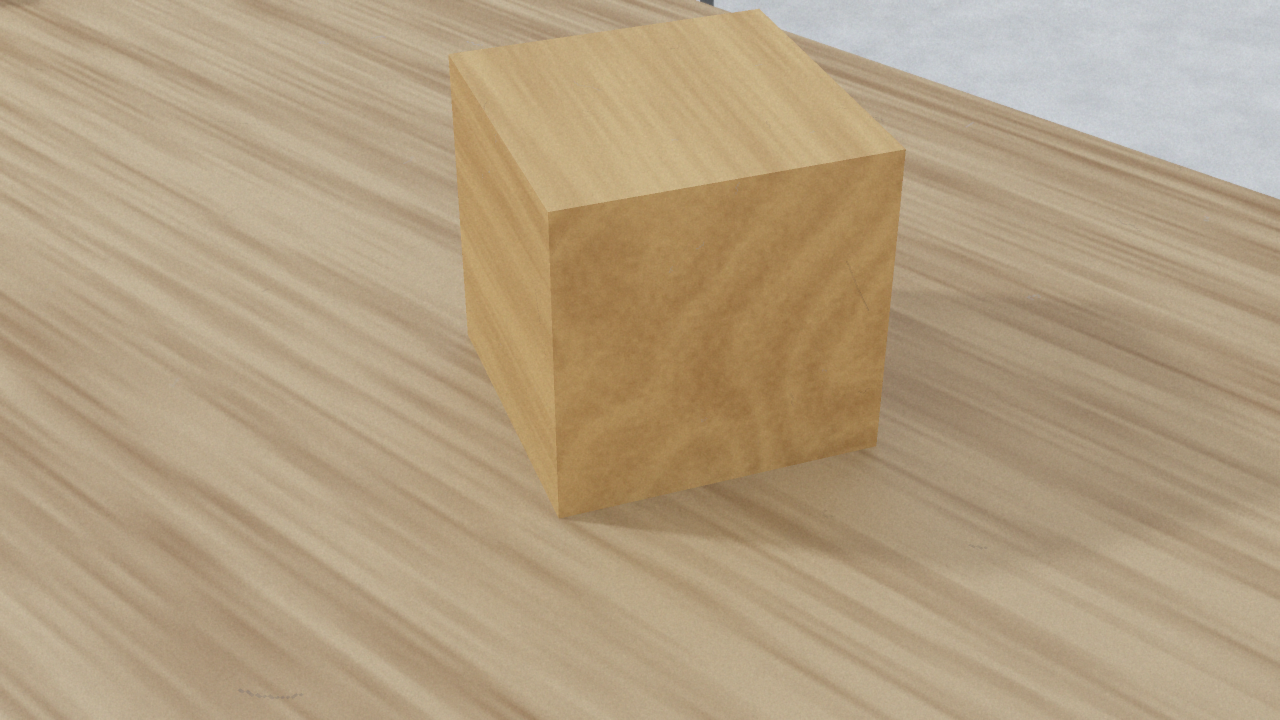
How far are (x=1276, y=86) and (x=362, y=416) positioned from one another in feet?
6.176

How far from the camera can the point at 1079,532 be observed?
0.936 ft

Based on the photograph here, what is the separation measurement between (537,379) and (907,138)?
15.5 centimetres

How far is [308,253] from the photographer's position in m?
0.360

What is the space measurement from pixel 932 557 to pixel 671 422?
0.049m

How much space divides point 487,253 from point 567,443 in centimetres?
4.2

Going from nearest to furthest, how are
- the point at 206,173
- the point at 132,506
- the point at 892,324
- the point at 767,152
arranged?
the point at 767,152 < the point at 132,506 < the point at 892,324 < the point at 206,173

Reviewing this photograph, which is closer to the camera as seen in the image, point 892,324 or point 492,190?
point 492,190

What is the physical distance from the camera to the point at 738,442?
29.3 cm

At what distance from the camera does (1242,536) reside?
11.20 inches

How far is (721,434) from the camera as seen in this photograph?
291mm

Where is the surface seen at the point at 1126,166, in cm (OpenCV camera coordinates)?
(11.2, -4.5, 39.2)

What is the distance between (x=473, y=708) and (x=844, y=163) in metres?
0.102

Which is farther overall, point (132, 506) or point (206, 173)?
point (206, 173)

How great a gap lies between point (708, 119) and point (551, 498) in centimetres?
6.9

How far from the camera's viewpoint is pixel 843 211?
0.273 metres

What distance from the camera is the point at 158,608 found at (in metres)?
0.270

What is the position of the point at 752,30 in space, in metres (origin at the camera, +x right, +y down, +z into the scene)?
(0.020, -0.060, 0.309)

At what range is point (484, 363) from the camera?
12.76 inches

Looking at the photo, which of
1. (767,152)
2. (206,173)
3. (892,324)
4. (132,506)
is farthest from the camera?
(206,173)

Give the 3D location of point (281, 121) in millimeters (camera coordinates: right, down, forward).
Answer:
(-87, -58, 411)

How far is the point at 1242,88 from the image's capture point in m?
1.982
